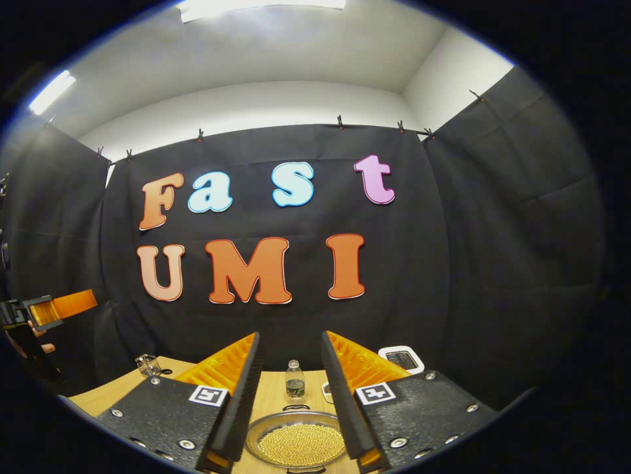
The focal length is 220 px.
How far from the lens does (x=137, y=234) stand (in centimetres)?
73.2

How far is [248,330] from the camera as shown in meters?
0.740

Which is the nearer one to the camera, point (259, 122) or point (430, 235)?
point (430, 235)

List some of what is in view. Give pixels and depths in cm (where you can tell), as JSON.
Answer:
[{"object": "wooden table", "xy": [275, 388], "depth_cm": 55.4}, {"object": "small loop handle", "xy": [297, 407]}, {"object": "shallow metal pot", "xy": [297, 444]}]

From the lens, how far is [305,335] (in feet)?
2.519

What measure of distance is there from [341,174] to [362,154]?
196 mm

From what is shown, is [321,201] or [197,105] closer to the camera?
[321,201]

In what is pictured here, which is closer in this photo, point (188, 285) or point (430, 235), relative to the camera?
point (188, 285)

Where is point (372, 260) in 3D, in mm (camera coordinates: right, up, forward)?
(238, -108, 851)

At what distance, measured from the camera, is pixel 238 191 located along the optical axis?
2.750ft

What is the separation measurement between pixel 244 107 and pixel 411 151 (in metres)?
1.136

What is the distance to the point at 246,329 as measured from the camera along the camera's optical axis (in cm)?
74.0

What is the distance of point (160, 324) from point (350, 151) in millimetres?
1298

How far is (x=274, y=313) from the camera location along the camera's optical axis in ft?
2.509

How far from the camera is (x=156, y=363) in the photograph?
1.726ft

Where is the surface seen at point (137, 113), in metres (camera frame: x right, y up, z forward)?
(-1.780, 1.521, 1.198)

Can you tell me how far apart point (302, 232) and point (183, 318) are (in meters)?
0.666

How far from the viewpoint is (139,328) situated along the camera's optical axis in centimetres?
63.1
